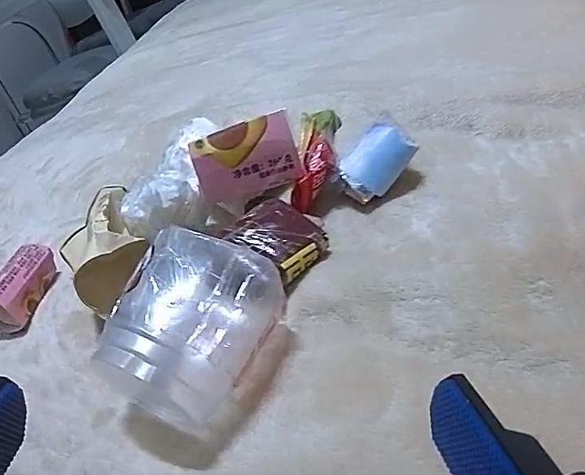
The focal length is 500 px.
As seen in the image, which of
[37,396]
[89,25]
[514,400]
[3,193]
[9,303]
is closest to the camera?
[514,400]

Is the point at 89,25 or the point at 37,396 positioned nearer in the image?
the point at 37,396

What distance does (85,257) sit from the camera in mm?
252

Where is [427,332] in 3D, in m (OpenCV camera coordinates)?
(0.062, 0.043, 0.219)

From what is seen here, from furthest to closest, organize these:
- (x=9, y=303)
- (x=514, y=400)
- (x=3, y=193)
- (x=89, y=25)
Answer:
(x=89, y=25) > (x=3, y=193) > (x=9, y=303) > (x=514, y=400)

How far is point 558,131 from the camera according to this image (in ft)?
0.95

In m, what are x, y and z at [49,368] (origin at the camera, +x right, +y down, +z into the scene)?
(-0.141, 0.078, 0.260)

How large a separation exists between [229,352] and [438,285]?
0.11 meters

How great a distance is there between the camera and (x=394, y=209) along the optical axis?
0.28 metres

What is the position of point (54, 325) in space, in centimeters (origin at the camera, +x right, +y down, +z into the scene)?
(-15.0, 5.6, 28.7)

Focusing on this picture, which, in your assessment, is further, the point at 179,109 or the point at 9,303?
the point at 179,109

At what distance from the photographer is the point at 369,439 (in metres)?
0.19

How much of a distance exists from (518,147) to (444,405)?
233 mm

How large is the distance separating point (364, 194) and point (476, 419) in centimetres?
20.2

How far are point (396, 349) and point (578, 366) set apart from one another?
84mm

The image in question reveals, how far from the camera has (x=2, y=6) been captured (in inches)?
42.68

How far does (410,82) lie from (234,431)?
314mm

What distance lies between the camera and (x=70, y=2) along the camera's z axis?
1727 mm

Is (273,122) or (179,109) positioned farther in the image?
(179,109)

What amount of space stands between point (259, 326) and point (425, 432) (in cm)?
8.5

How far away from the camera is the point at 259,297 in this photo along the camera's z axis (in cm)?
21.3

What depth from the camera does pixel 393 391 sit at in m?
0.20

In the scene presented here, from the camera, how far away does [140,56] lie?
811 mm
